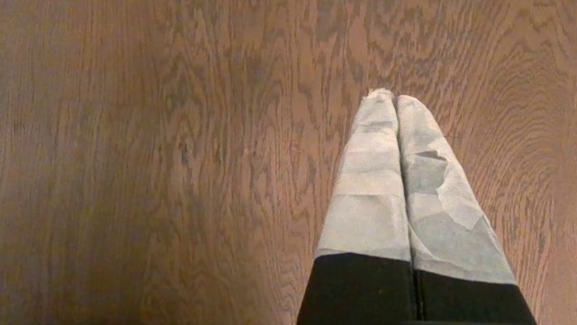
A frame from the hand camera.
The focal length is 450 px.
What's the distance from my viewpoint to the spot at <5, 253>?

26 inches

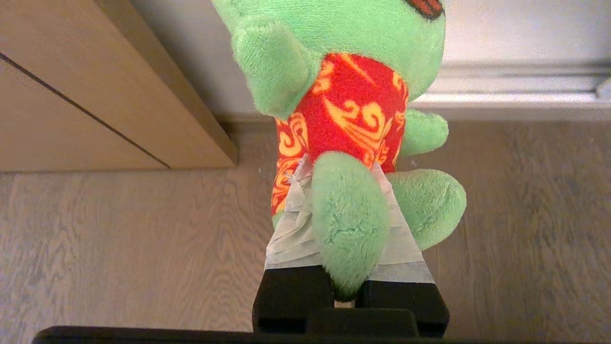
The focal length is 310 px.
What's the distance from my viewpoint to the spot at <129, 171>?

30 inches

